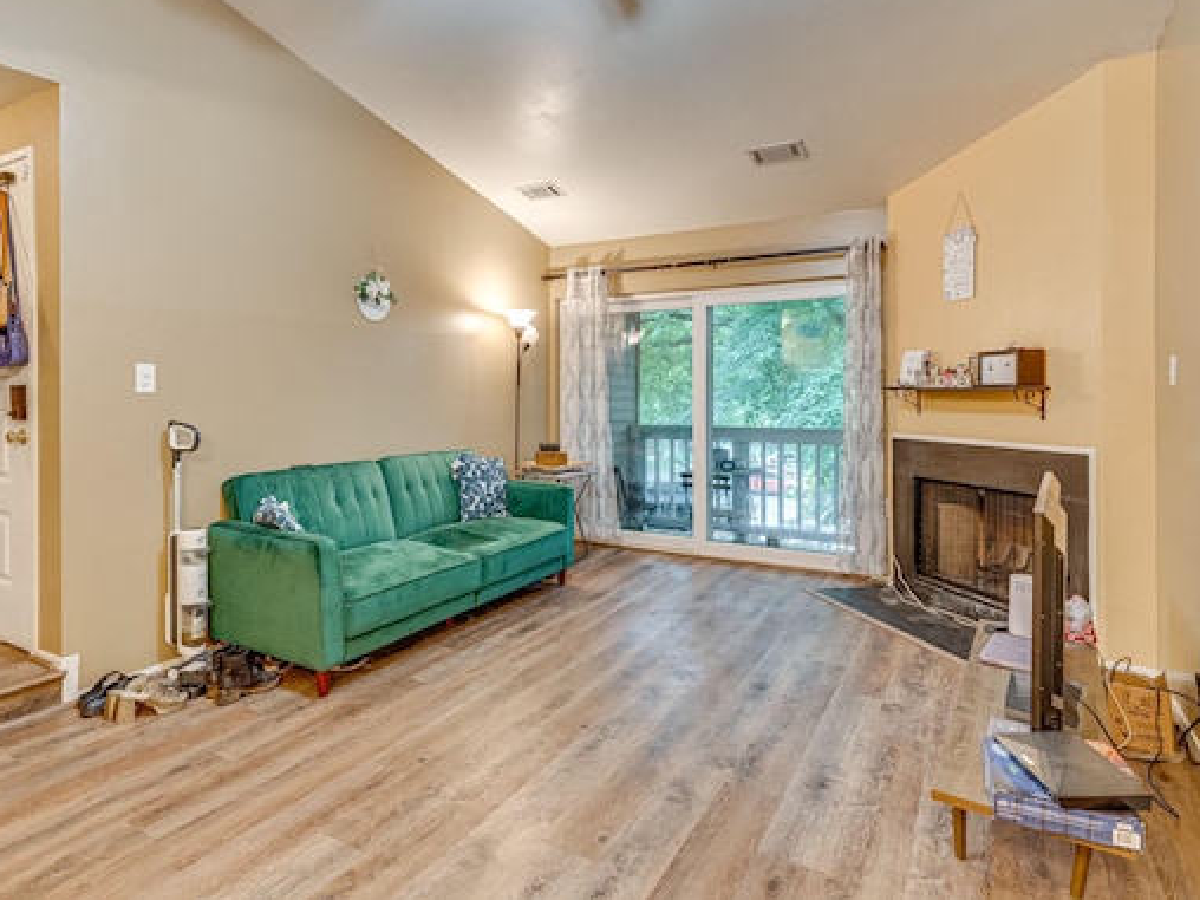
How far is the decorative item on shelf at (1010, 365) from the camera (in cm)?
350.8
